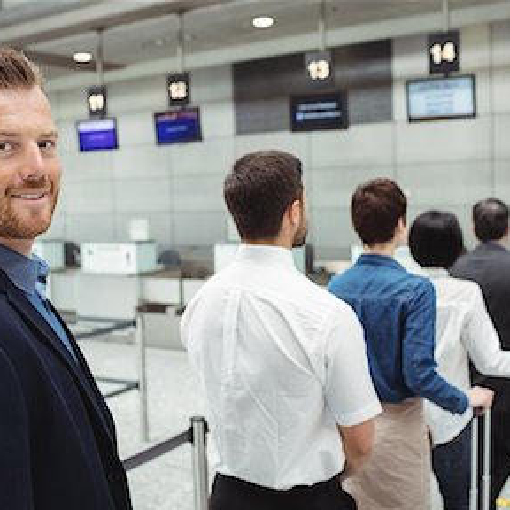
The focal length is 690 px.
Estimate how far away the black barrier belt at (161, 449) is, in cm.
197.2
